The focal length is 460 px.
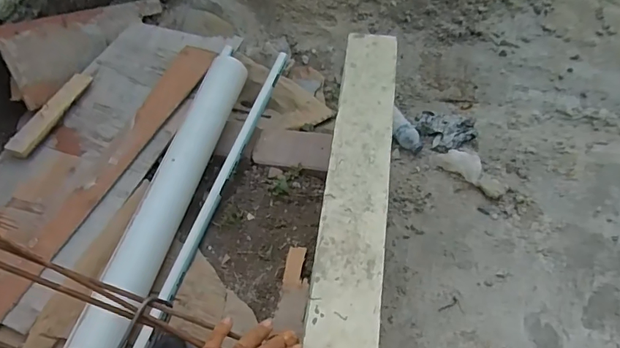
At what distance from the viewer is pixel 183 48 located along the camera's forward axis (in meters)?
1.207

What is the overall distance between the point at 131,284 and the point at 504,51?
1298mm

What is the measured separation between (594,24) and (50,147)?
168.5cm

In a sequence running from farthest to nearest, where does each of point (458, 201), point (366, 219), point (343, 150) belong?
point (458, 201)
point (343, 150)
point (366, 219)

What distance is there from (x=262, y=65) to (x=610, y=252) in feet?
3.414

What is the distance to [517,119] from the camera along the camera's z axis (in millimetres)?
1363

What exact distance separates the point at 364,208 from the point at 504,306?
1.749ft

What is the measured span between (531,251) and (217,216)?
28.55 inches

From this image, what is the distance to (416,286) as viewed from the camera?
3.381ft

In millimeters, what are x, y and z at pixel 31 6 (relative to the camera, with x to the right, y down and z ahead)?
(-689, -413, 1125)

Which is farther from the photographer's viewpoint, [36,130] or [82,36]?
[82,36]

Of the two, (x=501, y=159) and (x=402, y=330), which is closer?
(x=402, y=330)

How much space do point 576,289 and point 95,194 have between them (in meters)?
1.070

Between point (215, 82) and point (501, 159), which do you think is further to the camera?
point (501, 159)

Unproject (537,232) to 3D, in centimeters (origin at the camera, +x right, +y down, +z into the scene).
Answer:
(54.4, 13.9, 109.1)

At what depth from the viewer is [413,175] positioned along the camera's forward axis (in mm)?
1201

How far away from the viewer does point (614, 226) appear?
1092mm

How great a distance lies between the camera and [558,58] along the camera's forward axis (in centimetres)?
145.5

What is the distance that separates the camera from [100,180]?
978 millimetres

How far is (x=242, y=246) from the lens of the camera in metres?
0.911

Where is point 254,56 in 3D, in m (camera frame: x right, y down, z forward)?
(-0.179, -0.376, 1.458)

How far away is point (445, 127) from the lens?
124.5 centimetres

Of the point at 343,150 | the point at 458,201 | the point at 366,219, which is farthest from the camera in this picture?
the point at 458,201
